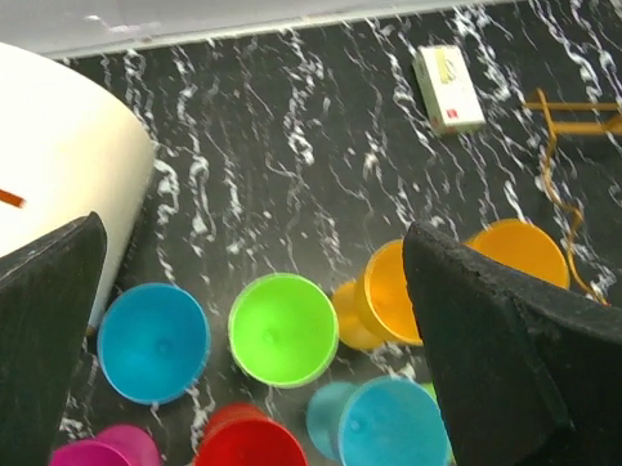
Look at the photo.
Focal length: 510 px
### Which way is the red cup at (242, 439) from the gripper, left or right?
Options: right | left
left

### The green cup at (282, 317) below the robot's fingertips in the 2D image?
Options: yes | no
yes

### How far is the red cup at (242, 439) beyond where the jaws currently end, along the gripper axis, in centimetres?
0.9 cm

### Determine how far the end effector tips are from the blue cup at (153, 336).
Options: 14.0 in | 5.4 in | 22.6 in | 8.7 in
14.0 in

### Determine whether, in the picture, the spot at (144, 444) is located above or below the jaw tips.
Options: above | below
below

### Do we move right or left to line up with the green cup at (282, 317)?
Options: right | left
right

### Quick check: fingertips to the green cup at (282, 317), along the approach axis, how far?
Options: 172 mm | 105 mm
105 mm

